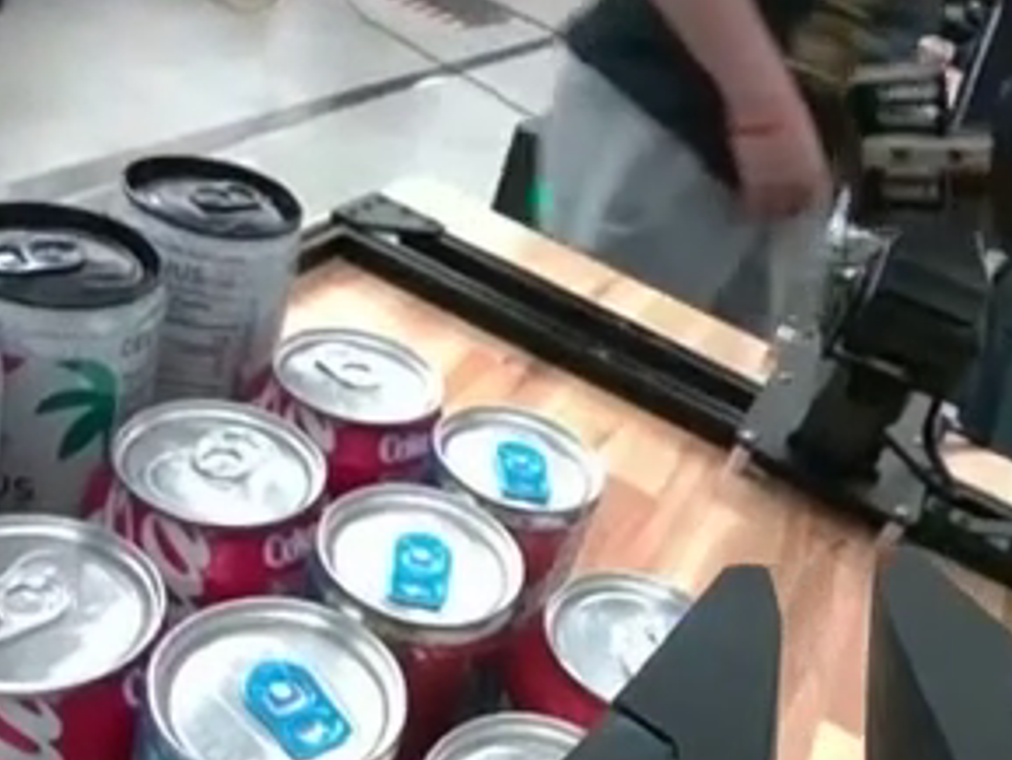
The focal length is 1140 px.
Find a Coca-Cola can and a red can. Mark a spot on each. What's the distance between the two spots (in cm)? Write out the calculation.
Coca-Cola can: at (281, 698), depth ≈ 23.3 cm
Red can: at (351, 390), depth ≈ 35.5 cm
Difference across the image ≈ 7.0 cm
Depth difference = 35.5 - 23.3 = 12.2 cm
Straight-line distance = √(difference across the image² + depth difference²) = √(7.0² + 12.2²) = 14.1 cm
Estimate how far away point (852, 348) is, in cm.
69.1
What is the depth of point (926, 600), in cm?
9.5
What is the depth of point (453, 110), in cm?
373.2
